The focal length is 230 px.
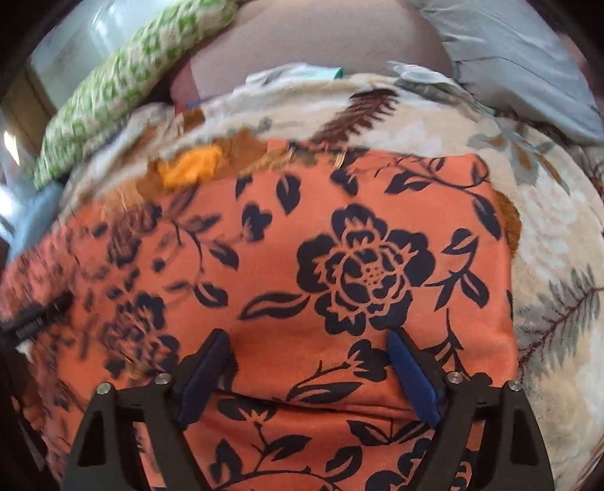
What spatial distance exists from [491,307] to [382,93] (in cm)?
27.8

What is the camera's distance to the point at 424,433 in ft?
0.255

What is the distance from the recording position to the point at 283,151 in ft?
0.590

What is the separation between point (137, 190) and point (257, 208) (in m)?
0.162

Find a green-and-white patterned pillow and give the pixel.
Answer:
(124, 86)

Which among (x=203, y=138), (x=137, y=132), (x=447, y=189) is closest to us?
(x=447, y=189)

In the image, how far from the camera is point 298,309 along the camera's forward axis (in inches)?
4.62

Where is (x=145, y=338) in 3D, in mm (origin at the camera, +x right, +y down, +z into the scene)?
(-104, 47, 119)

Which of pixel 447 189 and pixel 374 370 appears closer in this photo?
pixel 374 370

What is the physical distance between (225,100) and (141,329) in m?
0.308

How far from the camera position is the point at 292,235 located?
133 mm

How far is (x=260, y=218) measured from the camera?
141 millimetres

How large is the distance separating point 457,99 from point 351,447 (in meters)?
0.373

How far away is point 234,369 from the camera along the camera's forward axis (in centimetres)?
10.5

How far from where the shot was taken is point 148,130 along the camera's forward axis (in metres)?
0.273

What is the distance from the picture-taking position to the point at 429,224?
119 millimetres

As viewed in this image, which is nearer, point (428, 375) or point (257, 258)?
point (428, 375)

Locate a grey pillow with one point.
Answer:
(521, 76)

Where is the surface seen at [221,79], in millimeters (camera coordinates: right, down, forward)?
(-148, -325, 288)
